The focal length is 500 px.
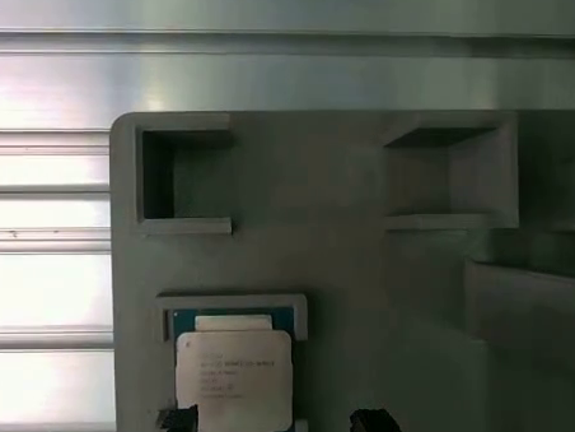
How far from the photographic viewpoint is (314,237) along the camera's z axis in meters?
0.20

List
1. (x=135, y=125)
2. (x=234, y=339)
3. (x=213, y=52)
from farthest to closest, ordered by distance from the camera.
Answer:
(x=213, y=52) > (x=234, y=339) > (x=135, y=125)

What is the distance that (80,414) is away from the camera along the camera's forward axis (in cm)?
19.6

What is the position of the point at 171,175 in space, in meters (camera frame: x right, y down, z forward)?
(-0.045, -0.016, 0.191)

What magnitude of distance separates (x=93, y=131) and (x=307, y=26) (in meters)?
0.10

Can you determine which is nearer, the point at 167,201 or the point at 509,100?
the point at 167,201

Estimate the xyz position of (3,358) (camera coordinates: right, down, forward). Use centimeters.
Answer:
(-11.6, 5.8, 19.3)

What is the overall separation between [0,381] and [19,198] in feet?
0.25

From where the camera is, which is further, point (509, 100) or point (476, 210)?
point (509, 100)

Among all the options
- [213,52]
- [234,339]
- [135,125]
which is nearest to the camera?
[135,125]

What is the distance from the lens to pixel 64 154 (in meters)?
0.20

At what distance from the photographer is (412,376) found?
0.20m

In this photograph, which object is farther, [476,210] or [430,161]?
[430,161]

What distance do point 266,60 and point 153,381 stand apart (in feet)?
0.44

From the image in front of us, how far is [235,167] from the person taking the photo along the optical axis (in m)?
0.20

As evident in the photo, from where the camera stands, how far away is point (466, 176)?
0.19 meters

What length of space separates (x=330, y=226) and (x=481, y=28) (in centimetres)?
10.3

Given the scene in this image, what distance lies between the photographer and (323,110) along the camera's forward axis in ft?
0.66

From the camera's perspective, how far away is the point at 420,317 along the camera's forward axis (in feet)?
0.67

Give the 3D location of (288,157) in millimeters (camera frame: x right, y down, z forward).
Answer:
(0, -23, 199)

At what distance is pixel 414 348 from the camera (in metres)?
0.20

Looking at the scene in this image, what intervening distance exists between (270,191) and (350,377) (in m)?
0.08
